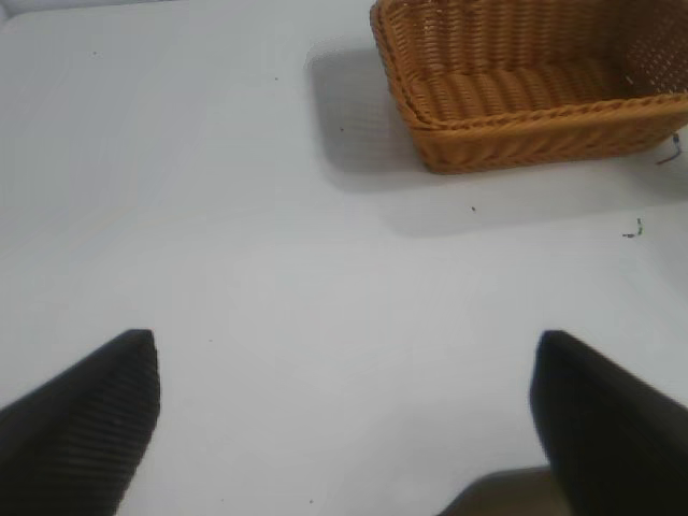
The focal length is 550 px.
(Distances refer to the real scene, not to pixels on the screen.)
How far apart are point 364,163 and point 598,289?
0.656 feet

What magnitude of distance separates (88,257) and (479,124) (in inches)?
11.58

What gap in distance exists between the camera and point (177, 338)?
0.37m

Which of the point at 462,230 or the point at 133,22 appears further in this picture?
the point at 133,22

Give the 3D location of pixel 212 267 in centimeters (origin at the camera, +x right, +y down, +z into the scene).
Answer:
(-9.9, 1.7, 39.9)

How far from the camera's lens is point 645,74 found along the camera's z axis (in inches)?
19.31

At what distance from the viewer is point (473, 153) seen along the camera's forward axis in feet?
1.36

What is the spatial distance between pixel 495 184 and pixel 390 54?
0.13 metres

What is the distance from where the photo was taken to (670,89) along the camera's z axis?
0.46 meters

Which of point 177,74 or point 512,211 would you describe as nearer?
point 512,211

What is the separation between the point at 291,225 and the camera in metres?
0.42

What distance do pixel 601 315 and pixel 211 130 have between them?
1.119 feet

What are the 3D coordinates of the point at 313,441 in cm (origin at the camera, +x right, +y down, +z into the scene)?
(-2.2, 11.5, 32.5)

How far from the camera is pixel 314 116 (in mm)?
494

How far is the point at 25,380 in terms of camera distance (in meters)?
0.35

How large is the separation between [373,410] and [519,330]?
111 mm

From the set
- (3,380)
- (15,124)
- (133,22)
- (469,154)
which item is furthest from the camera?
(133,22)

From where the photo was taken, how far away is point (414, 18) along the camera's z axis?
1.564 feet

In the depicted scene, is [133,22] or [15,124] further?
[133,22]

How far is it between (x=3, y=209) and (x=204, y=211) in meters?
0.16

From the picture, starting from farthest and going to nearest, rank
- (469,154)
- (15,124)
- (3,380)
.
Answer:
(15,124) > (469,154) > (3,380)

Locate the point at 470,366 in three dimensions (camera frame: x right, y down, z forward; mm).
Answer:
(75, 77, 351)

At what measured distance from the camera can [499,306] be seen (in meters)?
0.38
